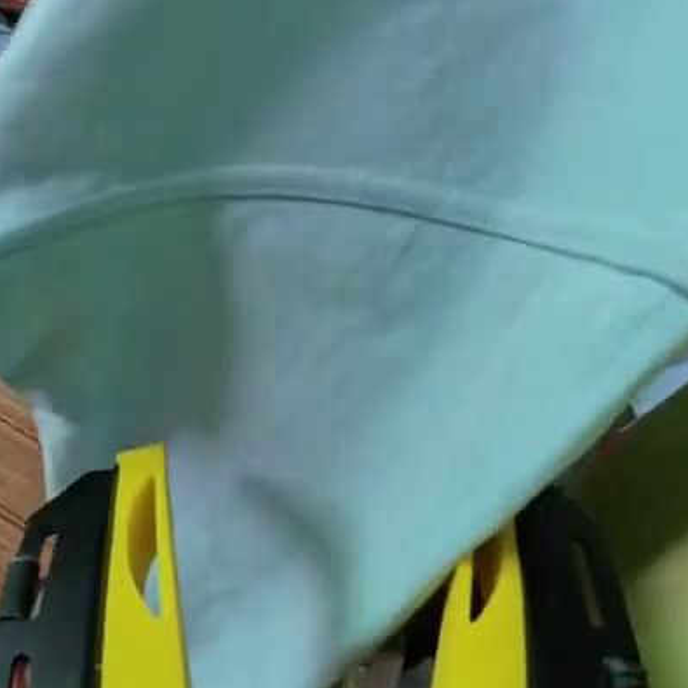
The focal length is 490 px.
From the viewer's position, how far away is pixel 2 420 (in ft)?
1.746

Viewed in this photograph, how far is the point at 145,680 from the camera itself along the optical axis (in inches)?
2.25

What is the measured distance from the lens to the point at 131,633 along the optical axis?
64 millimetres

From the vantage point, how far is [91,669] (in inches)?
2.26
